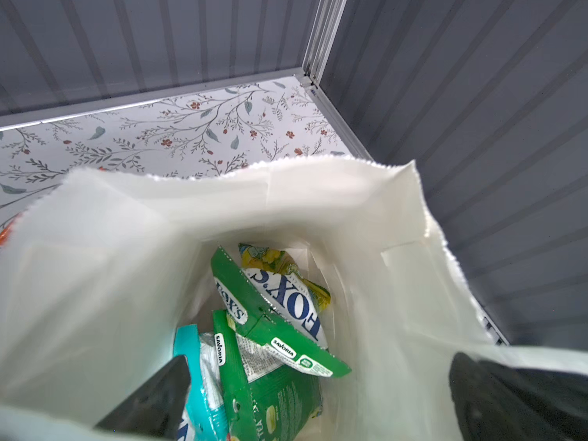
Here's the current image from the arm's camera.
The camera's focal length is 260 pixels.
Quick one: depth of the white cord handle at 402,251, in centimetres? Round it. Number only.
white cord handle not found

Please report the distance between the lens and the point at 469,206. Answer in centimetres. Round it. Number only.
45

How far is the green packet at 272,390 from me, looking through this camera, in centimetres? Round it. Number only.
23

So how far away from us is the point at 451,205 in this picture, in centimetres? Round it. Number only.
48

